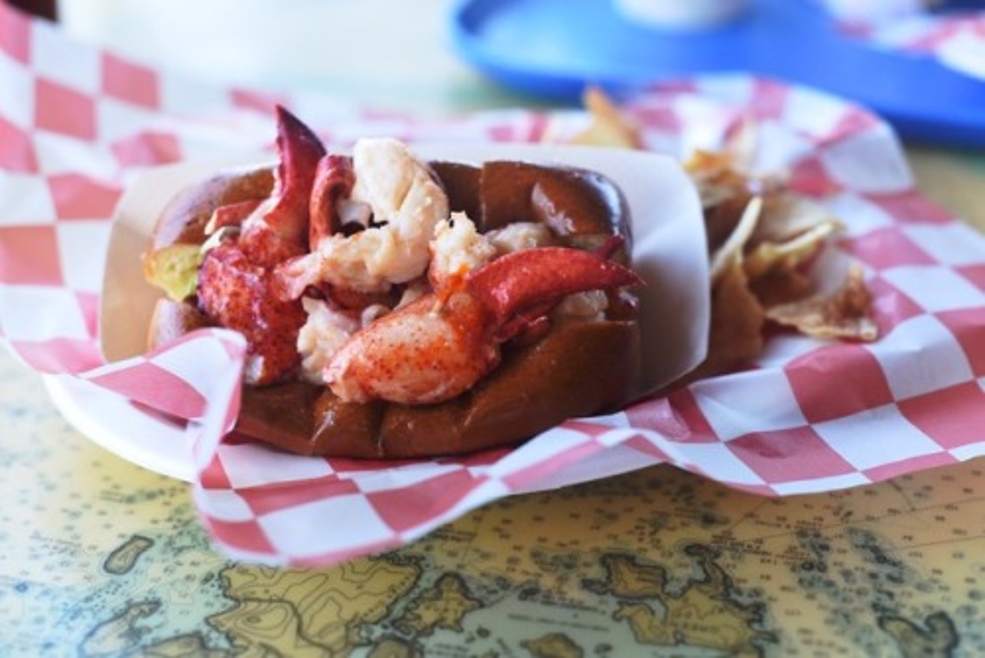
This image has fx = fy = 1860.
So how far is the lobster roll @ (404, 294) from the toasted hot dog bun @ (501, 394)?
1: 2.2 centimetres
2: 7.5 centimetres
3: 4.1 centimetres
3
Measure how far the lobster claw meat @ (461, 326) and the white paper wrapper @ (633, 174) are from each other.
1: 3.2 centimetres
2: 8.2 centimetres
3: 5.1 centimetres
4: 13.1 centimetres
4
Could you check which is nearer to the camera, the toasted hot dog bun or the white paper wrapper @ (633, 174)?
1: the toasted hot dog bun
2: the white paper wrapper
1
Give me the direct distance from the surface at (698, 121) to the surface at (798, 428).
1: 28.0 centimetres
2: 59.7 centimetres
1
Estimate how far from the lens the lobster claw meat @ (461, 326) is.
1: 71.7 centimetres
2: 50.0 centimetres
2
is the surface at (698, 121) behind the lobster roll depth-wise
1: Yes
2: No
1
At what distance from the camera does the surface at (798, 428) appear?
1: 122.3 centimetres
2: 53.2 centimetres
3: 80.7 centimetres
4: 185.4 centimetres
2
